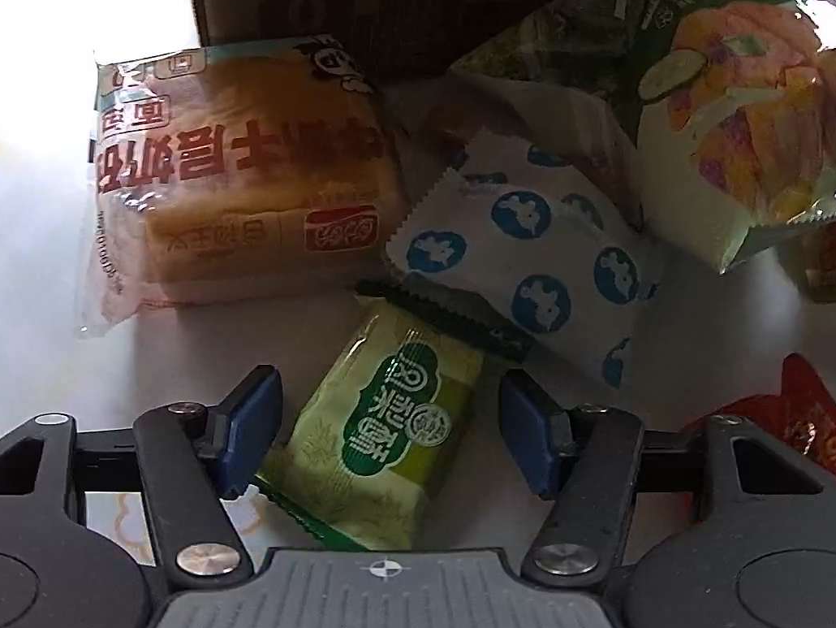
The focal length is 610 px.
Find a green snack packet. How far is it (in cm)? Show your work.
Pixel: (359, 467)
Edge pixels: (310, 399), (445, 469)
Span in the image = sqrt((445 - 310)**2 + (469 - 399)**2) = 152 px
Actual span ~ 3.8 cm
Distance = focal length * actual span / span in the image = 610 * 3.8 / 152 = 15.2 cm
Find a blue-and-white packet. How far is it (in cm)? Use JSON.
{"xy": [513, 225], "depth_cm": 16.2}
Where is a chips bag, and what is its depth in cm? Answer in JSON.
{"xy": [752, 111], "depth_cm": 13.0}
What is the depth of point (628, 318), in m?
0.162
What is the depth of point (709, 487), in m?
0.071
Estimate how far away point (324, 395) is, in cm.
15.0
